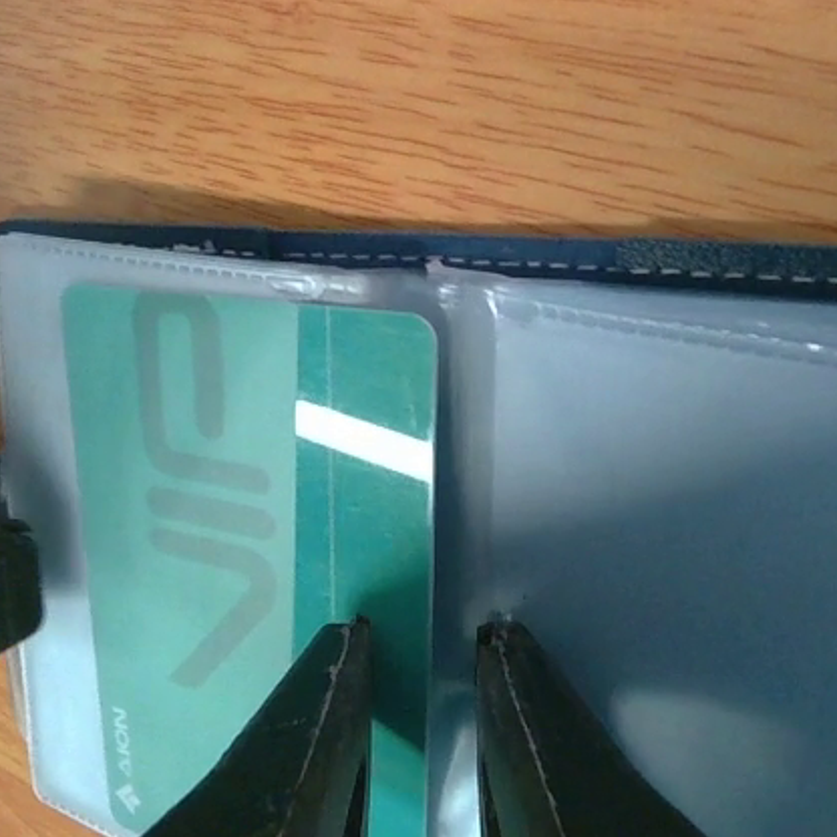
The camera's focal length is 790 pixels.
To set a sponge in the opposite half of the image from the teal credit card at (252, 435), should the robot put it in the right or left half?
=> Right
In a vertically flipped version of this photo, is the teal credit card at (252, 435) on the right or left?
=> Left
